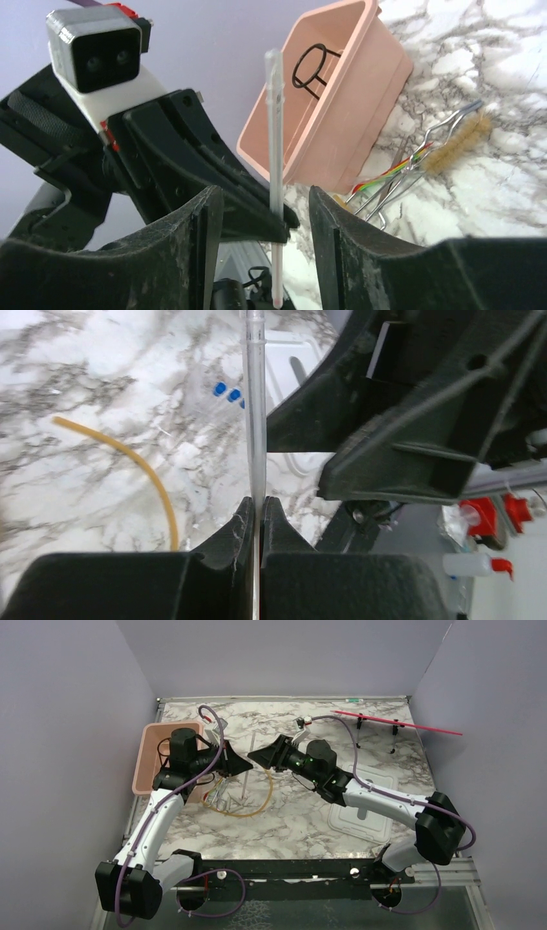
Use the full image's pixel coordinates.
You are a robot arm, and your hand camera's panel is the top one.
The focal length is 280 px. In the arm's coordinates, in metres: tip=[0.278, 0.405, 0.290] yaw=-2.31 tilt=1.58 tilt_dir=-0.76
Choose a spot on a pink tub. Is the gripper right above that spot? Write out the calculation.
Pink tub: pixel (347, 97)
Where the gripper would land: (486, 285)
Offset right in the picture ≈ -0.026 m
Offset up in the picture ≈ 0.239 m
Picture right, in the arm's axes = (cos(yaw), sin(yaw)) = (cos(-2.31), sin(-2.31)) = (-0.674, -0.739)
Picture up, in the arm's axes = (-sin(yaw), cos(yaw)) = (0.739, -0.674)
Move = offset right × picture right + offset up × picture up = -0.026 × (-0.674, -0.739) + 0.239 × (0.739, -0.674) = (0.194, -0.142) m
New position = tip + move = (0.278, 0.405) + (0.194, -0.142) = (0.472, 0.263) m
Distance to move = √(0.194² + (-0.142)²) = 0.240 m
Lined up (within 0.02 m)? 0.240 ≥ 0.02, so no
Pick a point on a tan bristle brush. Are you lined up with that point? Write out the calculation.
Tan bristle brush: pixel (458, 139)
Where the gripper would land: (486, 285)
Offset right in the picture ≈ 0.051 m, ignoring height (the point only appears left of the landing spot because of the viewpoint)
Offset up in the picture ≈ 0.145 m
Picture right, in the arm's axes = (cos(yaw), sin(yaw)) = (cos(-2.31), sin(-2.31)) = (-0.674, -0.739)
Picture up, in the arm's axes = (-sin(yaw), cos(yaw)) = (0.739, -0.674)
Move = offset right × picture right + offset up × picture up = 0.051 × (-0.674, -0.739) + 0.145 × (0.739, -0.674) = (0.073, -0.135) m
New position = tip + move = (0.278, 0.405) + (0.073, -0.135) = (0.351, 0.270) m
Distance to move = √(0.073² + (-0.135)²) = 0.153 m
Lined up (within 0.02 m)? 0.153 ≥ 0.02, so no
